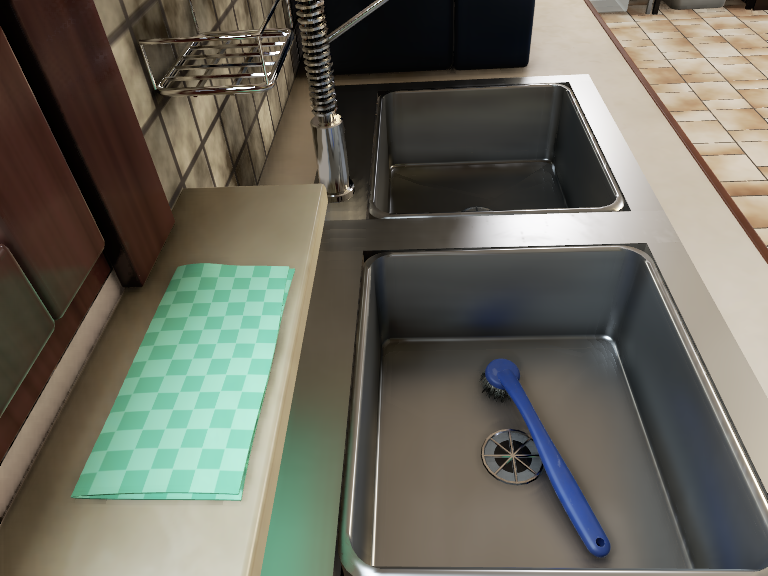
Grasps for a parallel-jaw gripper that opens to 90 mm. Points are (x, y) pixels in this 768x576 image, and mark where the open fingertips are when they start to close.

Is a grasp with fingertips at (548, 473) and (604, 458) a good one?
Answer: No

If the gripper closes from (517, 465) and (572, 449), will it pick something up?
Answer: Yes

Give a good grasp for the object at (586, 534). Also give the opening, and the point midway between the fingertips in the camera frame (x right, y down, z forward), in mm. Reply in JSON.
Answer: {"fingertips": [[526, 459], [558, 447]], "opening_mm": 41, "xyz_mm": [177, 186, 656]}

